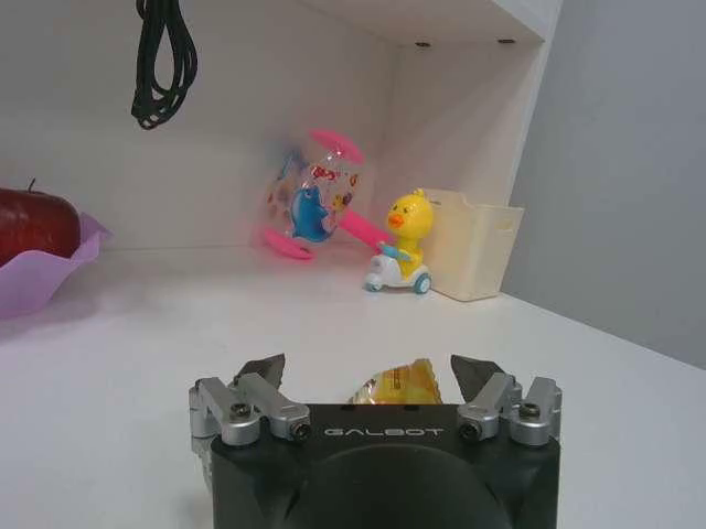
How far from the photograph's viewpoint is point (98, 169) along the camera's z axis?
48.0 centimetres

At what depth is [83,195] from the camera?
18.80 inches

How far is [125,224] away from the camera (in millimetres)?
515

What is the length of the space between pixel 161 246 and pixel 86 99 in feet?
0.608

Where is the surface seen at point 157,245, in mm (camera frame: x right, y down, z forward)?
(-245, -28, 549)

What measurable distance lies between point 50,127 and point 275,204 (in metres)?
0.279

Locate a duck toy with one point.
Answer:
(402, 244)

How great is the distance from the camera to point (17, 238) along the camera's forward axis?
310mm

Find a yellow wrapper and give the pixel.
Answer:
[399,385]

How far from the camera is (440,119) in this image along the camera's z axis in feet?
2.214

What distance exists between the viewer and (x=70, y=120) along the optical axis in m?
0.448

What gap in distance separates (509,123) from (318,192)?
0.921 ft

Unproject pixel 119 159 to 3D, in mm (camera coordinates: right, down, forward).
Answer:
(-263, -124, 491)

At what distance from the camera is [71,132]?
1.482ft

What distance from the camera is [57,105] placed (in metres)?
0.437
